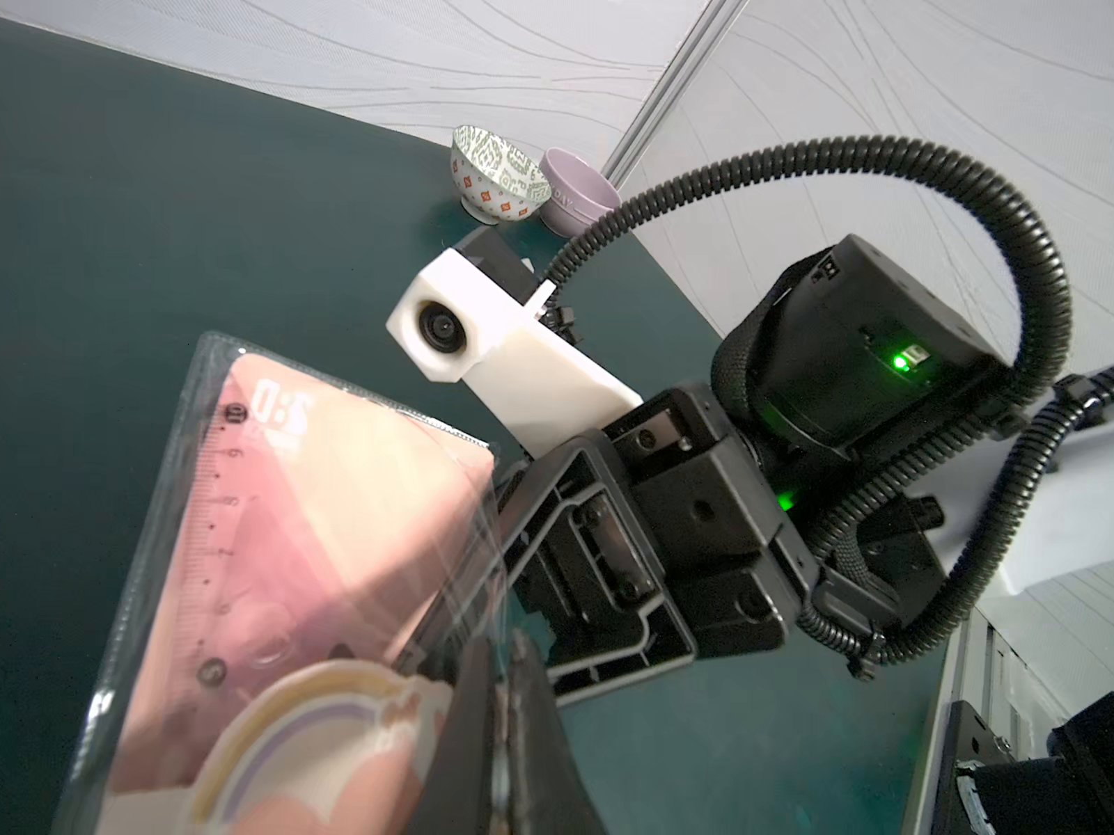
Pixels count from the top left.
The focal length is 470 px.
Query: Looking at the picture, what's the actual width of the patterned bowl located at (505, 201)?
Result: Looks like 106 millimeters.
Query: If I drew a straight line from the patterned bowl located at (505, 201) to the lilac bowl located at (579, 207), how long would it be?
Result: Approximately 111 millimeters.
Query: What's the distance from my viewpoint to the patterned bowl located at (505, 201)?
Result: About 469 millimeters from the camera.
